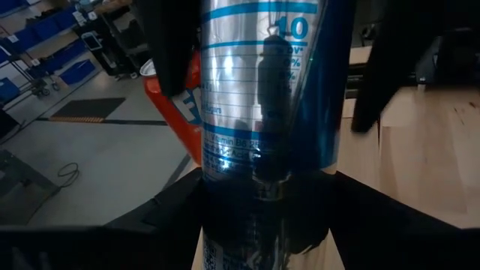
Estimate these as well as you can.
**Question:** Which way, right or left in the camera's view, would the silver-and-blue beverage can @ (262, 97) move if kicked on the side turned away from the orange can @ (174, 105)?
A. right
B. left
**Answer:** B. left

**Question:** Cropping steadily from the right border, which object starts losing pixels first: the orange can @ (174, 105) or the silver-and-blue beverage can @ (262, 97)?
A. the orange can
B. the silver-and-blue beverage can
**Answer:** B. the silver-and-blue beverage can

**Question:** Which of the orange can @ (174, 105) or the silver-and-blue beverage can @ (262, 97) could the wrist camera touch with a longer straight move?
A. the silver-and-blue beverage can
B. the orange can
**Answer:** B. the orange can

